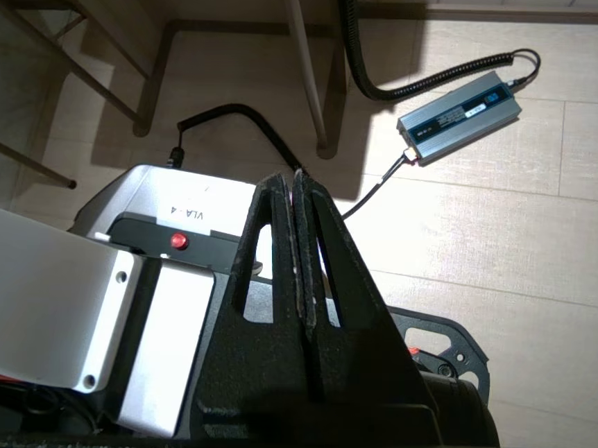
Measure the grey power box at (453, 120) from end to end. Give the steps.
Actual size ≈ 22.5 cm
Opposite edges: (408, 144), (510, 91)
Size in the image = √((510 - 408)² + (144 - 91)²) = 115 px
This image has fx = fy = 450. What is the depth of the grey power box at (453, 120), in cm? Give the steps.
Depth = focal length × actual size / size in the image = 450 × 22.5 / 115 = 88.0 cm
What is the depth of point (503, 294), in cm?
88.4
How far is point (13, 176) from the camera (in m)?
1.216
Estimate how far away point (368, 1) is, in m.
1.013
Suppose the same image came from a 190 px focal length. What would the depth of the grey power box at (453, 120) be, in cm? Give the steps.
Depth = focal length × actual size / size in the image = 190 × 22.5 / 115 = 37.2 cm
